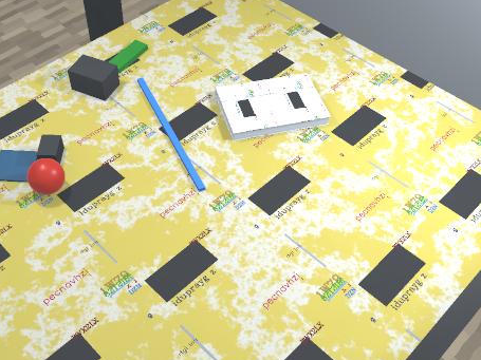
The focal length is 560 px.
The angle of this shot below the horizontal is 50°.
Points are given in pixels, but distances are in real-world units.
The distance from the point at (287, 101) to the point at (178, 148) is 0.22 m.
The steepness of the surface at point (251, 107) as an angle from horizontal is 0°.
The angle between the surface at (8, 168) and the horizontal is 0°.
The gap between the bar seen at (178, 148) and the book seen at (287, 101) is 0.09 m.
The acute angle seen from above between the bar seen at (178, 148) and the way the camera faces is 31°.
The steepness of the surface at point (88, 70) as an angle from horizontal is 1°.
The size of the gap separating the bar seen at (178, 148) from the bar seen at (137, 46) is 0.04 m.
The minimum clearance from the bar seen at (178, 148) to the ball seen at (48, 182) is 0.19 m.
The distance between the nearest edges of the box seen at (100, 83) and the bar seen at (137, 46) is 0.03 m.
